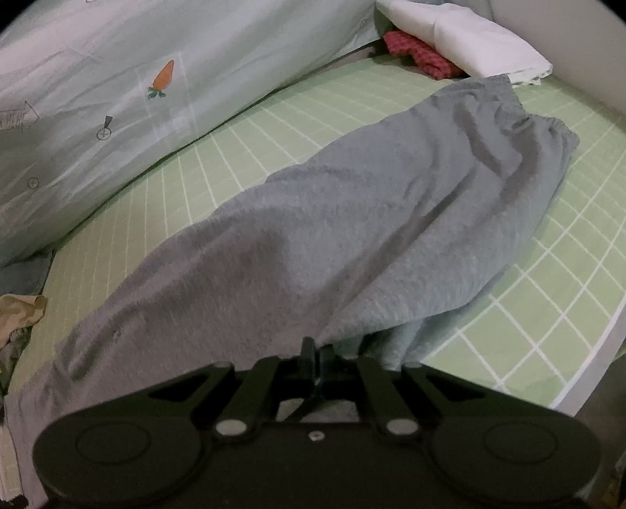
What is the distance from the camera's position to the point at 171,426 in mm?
50

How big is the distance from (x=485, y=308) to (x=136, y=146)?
21.49 inches

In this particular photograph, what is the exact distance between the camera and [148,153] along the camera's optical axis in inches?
16.80

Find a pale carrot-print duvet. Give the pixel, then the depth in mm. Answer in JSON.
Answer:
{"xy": [137, 98], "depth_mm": 341}

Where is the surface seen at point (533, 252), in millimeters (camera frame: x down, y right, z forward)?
(-15, 175, 195)

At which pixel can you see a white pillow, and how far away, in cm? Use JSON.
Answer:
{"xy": [469, 43], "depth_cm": 33.0}

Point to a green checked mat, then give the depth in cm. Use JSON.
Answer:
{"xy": [547, 305], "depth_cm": 16.8}

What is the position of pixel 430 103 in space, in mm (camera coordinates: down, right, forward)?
(-215, 141, 313)

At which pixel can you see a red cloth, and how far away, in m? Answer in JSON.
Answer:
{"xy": [418, 55], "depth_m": 0.412}

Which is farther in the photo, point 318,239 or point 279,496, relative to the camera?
point 318,239

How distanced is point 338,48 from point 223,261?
53.6 cm

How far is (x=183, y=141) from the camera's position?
17.85 inches

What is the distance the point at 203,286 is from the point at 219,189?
0.559 feet

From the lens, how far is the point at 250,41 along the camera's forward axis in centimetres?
36.9

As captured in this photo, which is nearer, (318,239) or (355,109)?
(318,239)

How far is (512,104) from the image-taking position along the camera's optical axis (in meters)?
0.270

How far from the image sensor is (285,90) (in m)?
0.514

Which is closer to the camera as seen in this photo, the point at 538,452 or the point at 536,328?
the point at 538,452

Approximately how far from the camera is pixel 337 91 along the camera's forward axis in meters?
0.449

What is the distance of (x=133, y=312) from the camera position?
22.2 cm

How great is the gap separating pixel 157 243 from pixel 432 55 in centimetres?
54.5
